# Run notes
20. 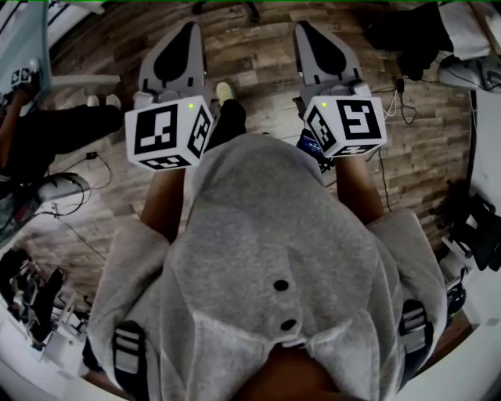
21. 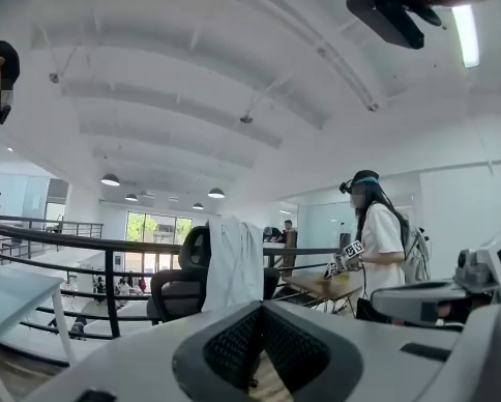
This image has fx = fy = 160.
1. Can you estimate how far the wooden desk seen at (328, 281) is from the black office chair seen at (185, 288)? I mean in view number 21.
1.45m
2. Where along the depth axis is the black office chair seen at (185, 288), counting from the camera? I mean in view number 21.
0.45m
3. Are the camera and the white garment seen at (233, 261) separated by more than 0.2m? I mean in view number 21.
Yes
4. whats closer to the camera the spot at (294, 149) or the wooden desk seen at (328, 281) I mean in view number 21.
The wooden desk seen at (328, 281)
